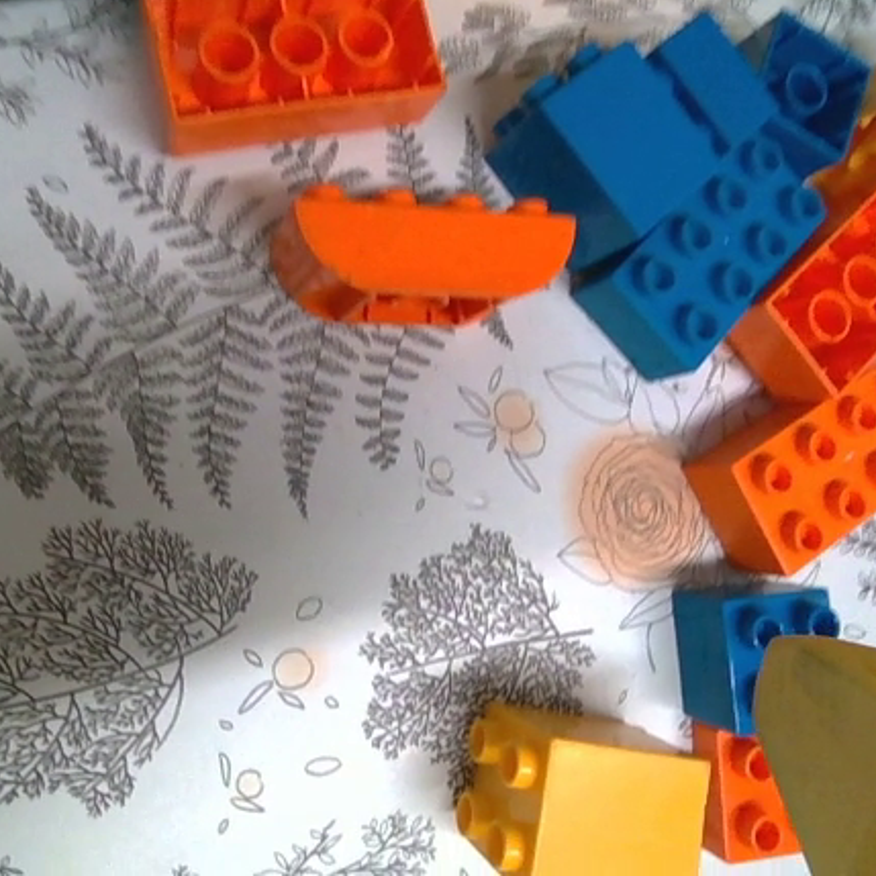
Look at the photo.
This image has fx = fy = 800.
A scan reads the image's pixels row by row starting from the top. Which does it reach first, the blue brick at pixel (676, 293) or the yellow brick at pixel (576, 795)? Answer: the blue brick
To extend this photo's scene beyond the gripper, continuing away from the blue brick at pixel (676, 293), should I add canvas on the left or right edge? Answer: left
